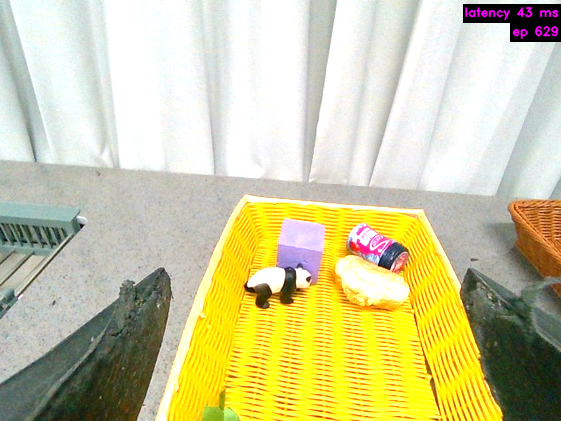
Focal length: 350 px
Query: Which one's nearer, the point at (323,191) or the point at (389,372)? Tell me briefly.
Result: The point at (389,372).
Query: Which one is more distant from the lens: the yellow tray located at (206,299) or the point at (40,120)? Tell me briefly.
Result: The point at (40,120) is further away.
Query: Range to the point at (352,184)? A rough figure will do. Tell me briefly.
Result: Somewhere near 74 centimetres.
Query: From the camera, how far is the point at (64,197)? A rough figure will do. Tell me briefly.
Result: That's 65 centimetres.
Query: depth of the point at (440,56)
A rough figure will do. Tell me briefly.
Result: I'd say 58 centimetres.
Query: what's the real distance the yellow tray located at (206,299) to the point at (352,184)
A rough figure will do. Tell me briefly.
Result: Estimated: 46 centimetres.
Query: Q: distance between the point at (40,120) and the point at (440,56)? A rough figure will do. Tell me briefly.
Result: Best guess: 78 centimetres.
